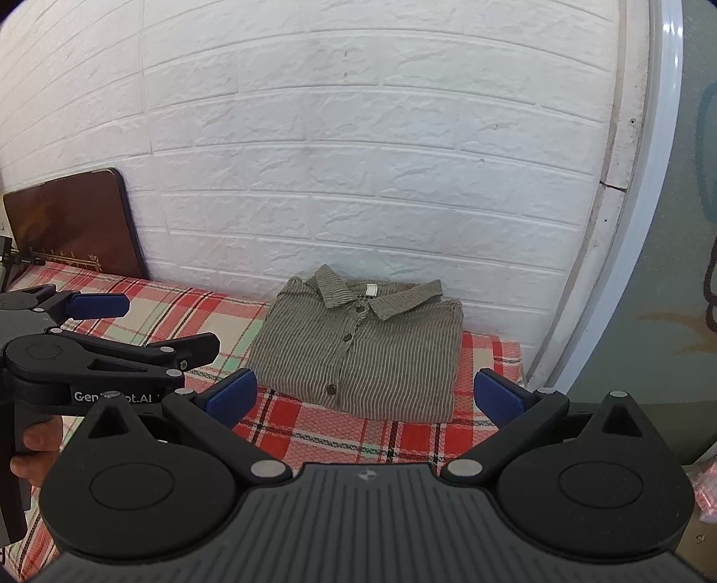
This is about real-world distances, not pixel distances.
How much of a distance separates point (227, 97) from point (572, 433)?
505 mm

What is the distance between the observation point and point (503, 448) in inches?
2.48

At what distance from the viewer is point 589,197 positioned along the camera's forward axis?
37.8cm

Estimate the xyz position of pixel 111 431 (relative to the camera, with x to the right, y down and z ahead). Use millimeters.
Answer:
(-65, 36, 62)

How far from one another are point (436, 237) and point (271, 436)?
1.085 ft

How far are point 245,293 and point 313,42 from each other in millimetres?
422

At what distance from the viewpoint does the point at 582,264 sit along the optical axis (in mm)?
418

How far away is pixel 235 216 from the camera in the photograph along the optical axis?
0.492 m

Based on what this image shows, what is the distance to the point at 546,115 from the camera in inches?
13.19

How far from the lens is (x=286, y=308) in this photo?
42.7cm

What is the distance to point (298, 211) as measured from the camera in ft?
1.547

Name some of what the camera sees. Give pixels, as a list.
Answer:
- brown board (75, 224)

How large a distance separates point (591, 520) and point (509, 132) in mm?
422

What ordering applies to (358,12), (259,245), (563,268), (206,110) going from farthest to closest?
(259,245)
(563,268)
(206,110)
(358,12)

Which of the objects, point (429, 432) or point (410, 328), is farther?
point (410, 328)

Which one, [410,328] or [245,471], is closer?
[245,471]

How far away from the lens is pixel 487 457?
0.198ft

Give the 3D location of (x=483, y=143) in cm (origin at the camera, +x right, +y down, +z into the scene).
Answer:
(14.3, -18.3, 37.5)
